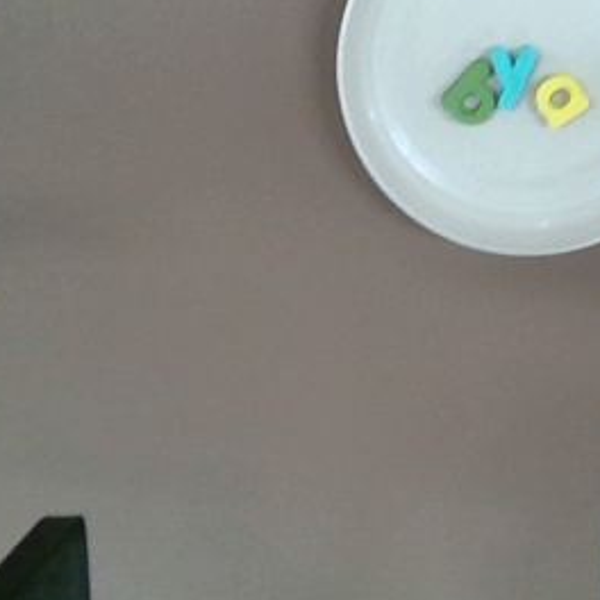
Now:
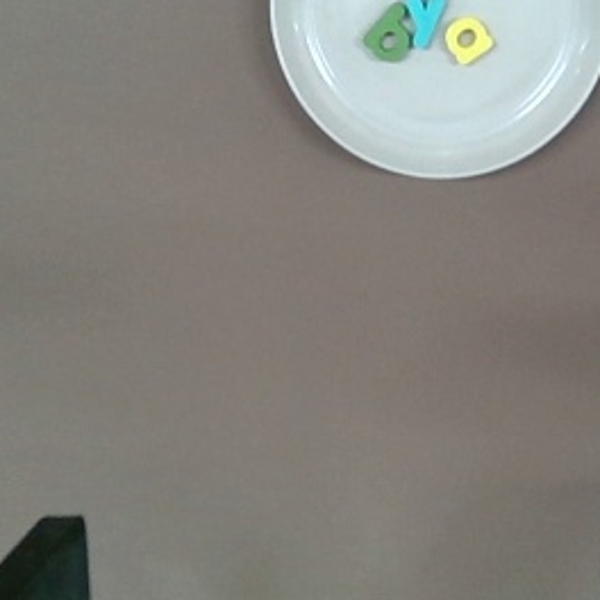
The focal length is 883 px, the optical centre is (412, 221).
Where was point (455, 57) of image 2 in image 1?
[546, 119]
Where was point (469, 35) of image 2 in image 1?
[562, 94]
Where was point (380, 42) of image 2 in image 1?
[461, 102]
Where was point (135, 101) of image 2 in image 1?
[184, 168]
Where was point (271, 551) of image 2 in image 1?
out of view
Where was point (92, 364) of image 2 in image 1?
[143, 441]
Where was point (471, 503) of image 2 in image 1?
[551, 575]
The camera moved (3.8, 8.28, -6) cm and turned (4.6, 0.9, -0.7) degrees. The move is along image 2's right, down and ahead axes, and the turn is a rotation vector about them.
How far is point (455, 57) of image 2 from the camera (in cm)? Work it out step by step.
Same point in image 1: (546, 119)
Lens distortion: small
Without the rotation = (546, 119) rotated by (-4.6, -0.9, 0.7) degrees = (532, 192)
Shift in y = 192 - 57 = 135 px
Pixels from centre = 192 - 221 = -29 px
Depth = (focal length * move down - pixels from centre * move ahead) / shift = (883 * 8.28 - (-29) * (-6)) / 135 = (7311.24 - 174) / 135 = 7137.24 / 135 = 52.9 cm
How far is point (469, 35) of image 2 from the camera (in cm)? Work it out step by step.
Same point in image 1: (562, 94)
Lens distortion: small
Without the rotation = (562, 94) rotated by (-4.6, -0.9, 0.7) degrees = (548, 168)
Shift in y = 168 - 35 = 133 px
Pixels from centre = 168 - 221 = -53 px
Depth = (focal length * move down - pixels from centre * move ahead) / shift = (883 * 8.28 - (-53) * (-6)) / 133 = (7311.24 - 318) / 133 = 6993.24 / 133 = 52.6 cm
